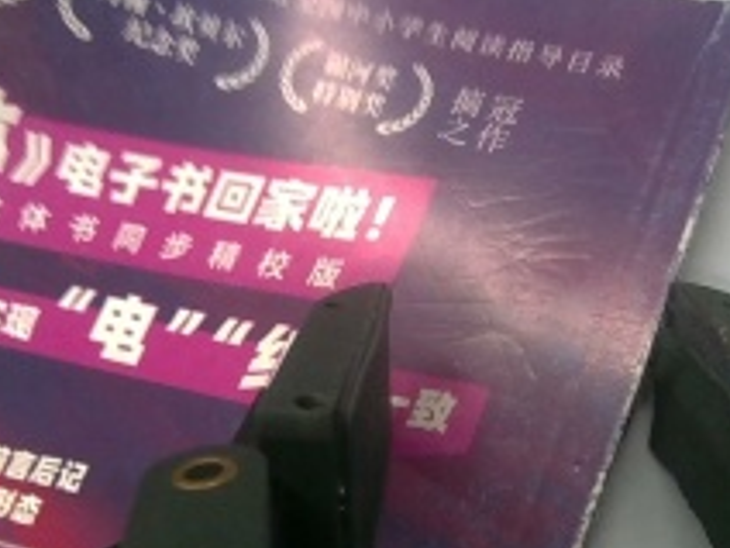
Estimate the camera's range to the spot at pixel (43, 329). A rough figure will do. Spell it out. Answer: fourteen centimetres
Calculate the distance from the spot at pixel (84, 146) to the spot at pixel (194, 373). A rough figure will do. Spell it out. Answer: six centimetres
What's the camera's distance to the spot at pixel (604, 470)? A rough figure will do. Spell it out. Answer: eight centimetres
What distance separates the spot at pixel (43, 329) from the spot at pixel (556, 156)? A rough figure will do. Spell it out. Answer: ten centimetres
Is the spot at pixel (432, 29) nearer the camera than the spot at pixel (662, 377), or is it the reverse? Answer: the spot at pixel (662, 377)
Of the spot at pixel (84, 146) and the spot at pixel (194, 373), which lies nearer to the camera? Answer: the spot at pixel (194, 373)
what is distance of the spot at pixel (556, 156) to the camera
A rough figure will do. Spell it out. Answer: ten centimetres
Straight-line distance, the spot at pixel (432, 29) to the spot at pixel (662, 377)? A rough figure will do. Spell it out. Answer: seven centimetres
